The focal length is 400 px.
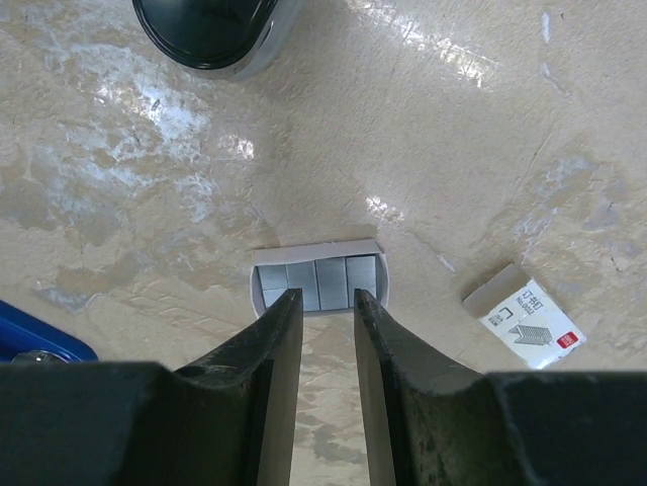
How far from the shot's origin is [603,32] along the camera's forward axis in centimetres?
14.2

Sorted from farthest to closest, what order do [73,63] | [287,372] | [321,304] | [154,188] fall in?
[321,304], [154,188], [73,63], [287,372]

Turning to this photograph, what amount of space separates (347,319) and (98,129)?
0.439 ft

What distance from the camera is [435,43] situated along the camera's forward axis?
0.459 ft

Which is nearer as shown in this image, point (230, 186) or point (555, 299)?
point (230, 186)

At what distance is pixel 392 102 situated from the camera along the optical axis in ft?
0.489

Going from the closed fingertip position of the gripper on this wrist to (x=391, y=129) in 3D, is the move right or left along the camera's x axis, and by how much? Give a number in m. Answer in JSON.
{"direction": "right", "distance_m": 0.025}

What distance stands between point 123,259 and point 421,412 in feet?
0.534

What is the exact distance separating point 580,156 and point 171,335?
203 millimetres

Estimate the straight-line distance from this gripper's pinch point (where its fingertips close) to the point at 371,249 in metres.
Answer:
0.035

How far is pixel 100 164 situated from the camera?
0.153 m

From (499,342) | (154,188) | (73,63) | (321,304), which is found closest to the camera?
(73,63)

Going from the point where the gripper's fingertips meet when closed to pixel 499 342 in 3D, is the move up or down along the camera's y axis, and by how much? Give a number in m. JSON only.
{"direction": "down", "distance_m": 0.032}

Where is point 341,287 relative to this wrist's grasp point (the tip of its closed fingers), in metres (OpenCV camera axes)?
(0.006, -0.001, 0.030)

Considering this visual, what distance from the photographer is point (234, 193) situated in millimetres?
162

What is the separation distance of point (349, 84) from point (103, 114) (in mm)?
91

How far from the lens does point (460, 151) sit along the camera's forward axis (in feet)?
0.525

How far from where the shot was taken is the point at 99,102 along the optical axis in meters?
0.142

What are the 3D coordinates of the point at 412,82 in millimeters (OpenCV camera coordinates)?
(30, -61, 146)

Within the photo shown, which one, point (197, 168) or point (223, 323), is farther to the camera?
point (223, 323)

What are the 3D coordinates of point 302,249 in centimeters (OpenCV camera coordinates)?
(-1.3, 0.0, 17.5)

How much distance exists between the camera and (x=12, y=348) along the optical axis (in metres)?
0.183

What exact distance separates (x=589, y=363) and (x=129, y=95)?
0.265 m

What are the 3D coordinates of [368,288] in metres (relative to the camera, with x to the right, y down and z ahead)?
(0.017, 0.018, 0.180)

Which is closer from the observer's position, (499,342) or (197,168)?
(197,168)

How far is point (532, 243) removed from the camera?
0.602 feet

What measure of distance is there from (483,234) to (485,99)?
0.059 m
